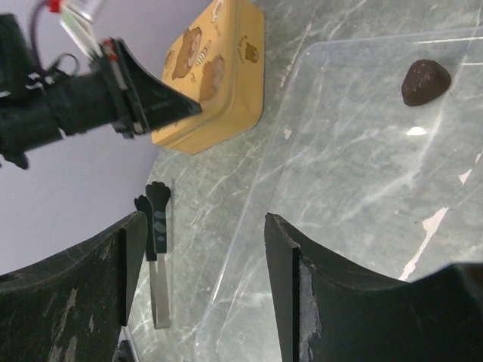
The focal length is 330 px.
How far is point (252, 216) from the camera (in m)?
0.386
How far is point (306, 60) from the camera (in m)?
0.368
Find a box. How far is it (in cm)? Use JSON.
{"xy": [215, 69], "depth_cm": 40.7}
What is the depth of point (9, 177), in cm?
58.0
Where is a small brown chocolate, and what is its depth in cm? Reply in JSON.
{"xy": [429, 79], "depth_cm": 23.7}
